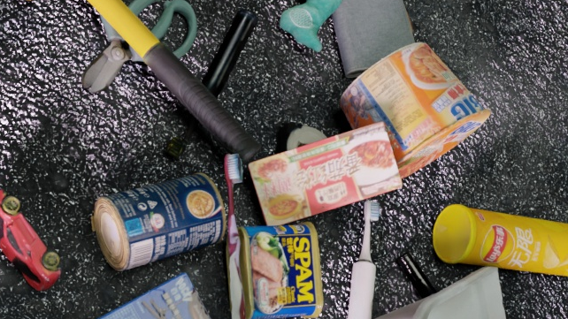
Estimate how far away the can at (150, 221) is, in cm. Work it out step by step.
Endpoints: (96, 237), (224, 205)
Actual size ≈ 12.9 cm
Size in pixels = √((224 - 96)² + (237 - 205)²) = 132 px
Focal length ≈ 810 px
Depth = focal length × actual size / size in pixels = 810 × 12.9 / 132 = 79.2 cm
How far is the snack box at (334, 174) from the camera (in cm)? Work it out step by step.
Endpoints: (257, 196), (393, 153)
Actual size ≈ 15.4 cm
Size in pixels = √((393 - 257)² + (196 - 153)²) = 143 px
Depth = focal length × actual size / size in pixels = 810 × 15.4 / 143 = 87.2 cm
